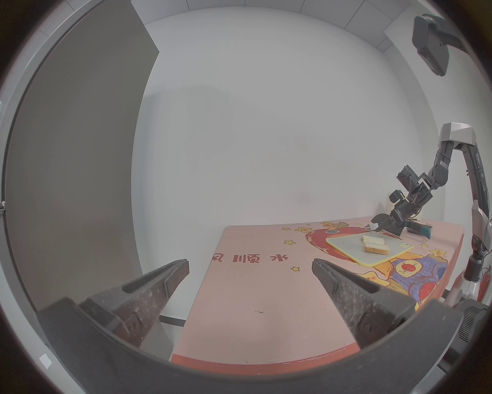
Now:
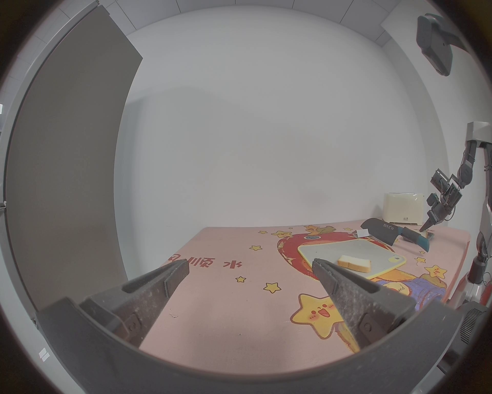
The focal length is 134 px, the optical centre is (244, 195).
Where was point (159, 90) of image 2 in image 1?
[174, 87]
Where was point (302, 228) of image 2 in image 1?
[319, 224]
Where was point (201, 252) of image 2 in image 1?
[240, 249]
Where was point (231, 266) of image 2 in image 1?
[279, 259]
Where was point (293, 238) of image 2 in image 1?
[316, 232]
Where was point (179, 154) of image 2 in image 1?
[198, 152]
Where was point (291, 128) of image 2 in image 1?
[307, 131]
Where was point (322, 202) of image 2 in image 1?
[334, 201]
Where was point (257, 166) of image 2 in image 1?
[277, 166]
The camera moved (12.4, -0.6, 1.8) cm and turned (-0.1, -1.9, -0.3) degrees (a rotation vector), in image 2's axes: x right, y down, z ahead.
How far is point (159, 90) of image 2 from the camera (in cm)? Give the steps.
Same point in image 1: (174, 87)
Lens distortion: too large to triangulate
Depth ≈ 59.5 cm
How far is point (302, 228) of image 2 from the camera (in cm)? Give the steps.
Same point in image 1: (319, 224)
Lens distortion: too large to triangulate
Depth ≈ 57.7 cm
